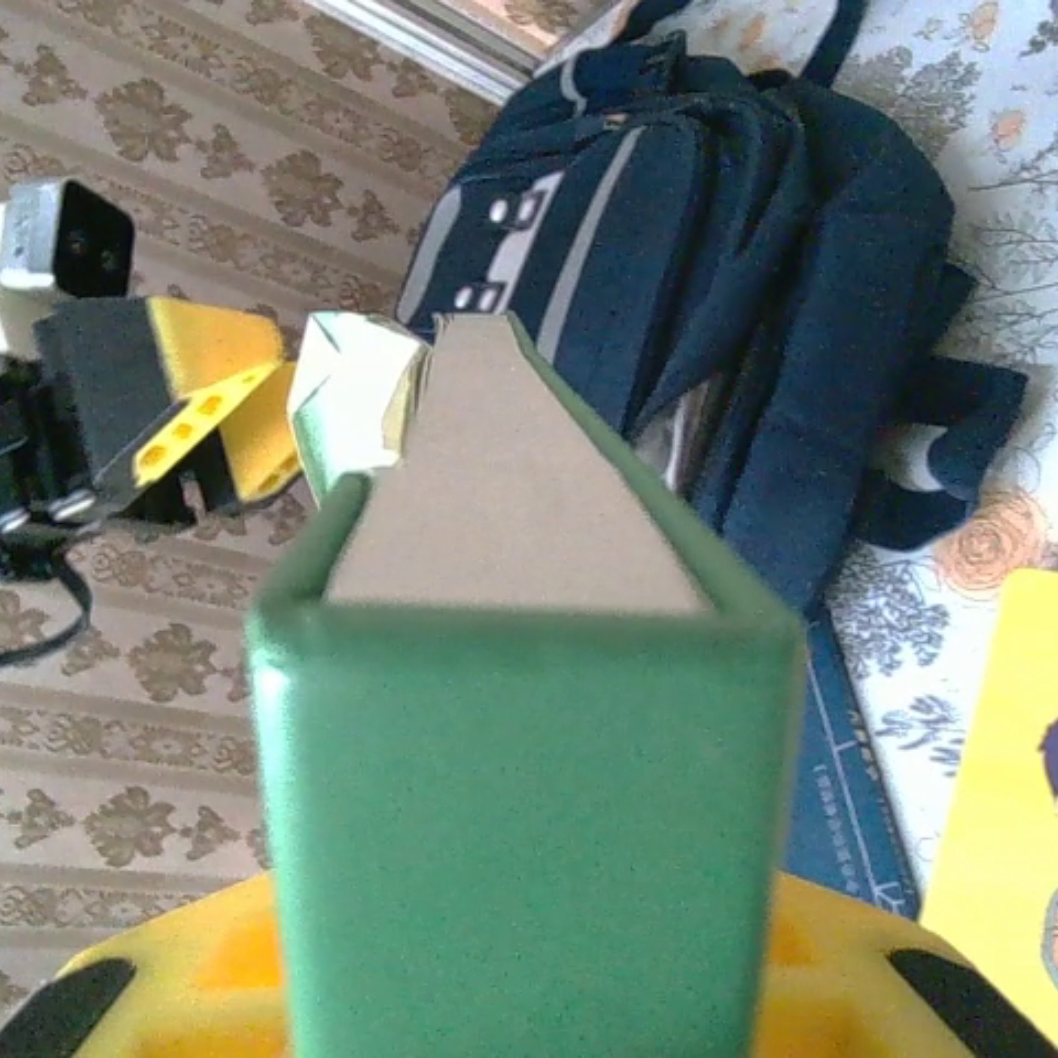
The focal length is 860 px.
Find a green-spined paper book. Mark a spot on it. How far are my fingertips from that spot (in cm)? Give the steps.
Where the fingertips would meet: at (506, 856), depth ≈ 9.3 cm
Green-spined paper book: at (512, 772), depth ≈ 3.9 cm
Ahead = object depth - fingertip depth = 3.9 - 9.3 = -5.4 cm
Right of the fingertips ≈ 0.0 cm
Down from the fingertips ≈ -2.5 cm
Total distance = √(ahead² + right² + down²) = √((-5.4)² + 0.0² + (-2.5)²) = 6.0 cm
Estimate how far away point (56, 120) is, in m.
0.66
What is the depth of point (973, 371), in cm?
30.0
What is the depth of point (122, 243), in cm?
33.2
